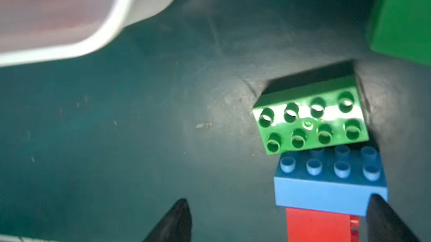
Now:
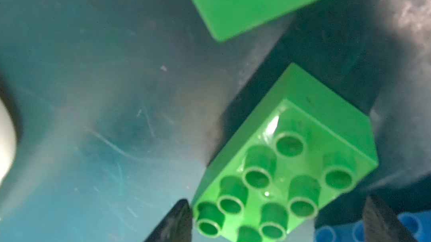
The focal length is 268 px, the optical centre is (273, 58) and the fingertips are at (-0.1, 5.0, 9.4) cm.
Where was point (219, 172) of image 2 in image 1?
[293, 101]
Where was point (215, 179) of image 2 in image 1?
[287, 103]
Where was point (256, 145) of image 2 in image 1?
[321, 98]
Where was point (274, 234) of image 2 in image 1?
[297, 145]
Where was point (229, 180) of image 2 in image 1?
[293, 105]
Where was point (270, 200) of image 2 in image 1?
[306, 130]
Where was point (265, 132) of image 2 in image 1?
[334, 96]
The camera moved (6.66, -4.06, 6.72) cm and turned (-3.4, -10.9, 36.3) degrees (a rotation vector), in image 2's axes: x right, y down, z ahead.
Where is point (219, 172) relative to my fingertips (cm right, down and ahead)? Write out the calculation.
In image 1: (293, 101)
Lens distortion: small
Without the rotation = (293, 101) rotated by (3.4, 10.9, -36.3) degrees = (360, 50)
Parallax in x = 360 - 219 = 141 px
Pixels from centre = 360 - 273 = 87 px
Depth = (focal length * move right - pixels from centre * move ahead) / parallax = (268 * 6.66 - 87 * 6.72) / 141 = (1784.88 - 584.64) / 141 = 1200.24 / 141 = 8.5 cm
Right of the camera ~ -1.7 cm
Down from the camera ~ 3.4 cm
Offset = (right, down, depth) - fingertips = (-1.7, 3.4, 8.5) - (-0.1, 5.0, 9.4) = (-1.6, -1.6, -0.9) cm
Between the fingers? no
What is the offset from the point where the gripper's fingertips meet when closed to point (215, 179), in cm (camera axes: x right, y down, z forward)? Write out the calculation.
In image 1: (287, 103)
Lens distortion: small
Without the rotation = (287, 103) rotated by (3.4, 10.9, -36.3) degrees = (356, 56)
Parallax in x = 356 - 215 = 141 px
Pixels from centre = 356 - 273 = 83 px
Depth = (focal length * move right - pixels from centre * move ahead) / parallax = (268 * 6.66 - 83 * 6.72) / 141 = (1784.88 - 557.76) / 141 = 1227.12 / 141 = 8.7 cm
Right of the camera ~ -1.9 cm
Down from the camera ~ 3.7 cm
Offset = (right, down, depth) - fingertips = (-1.9, 3.7, 8.7) - (-0.1, 5.0, 9.4) = (-1.8, -1.3, -0.7) cm
Between the fingers? maybe
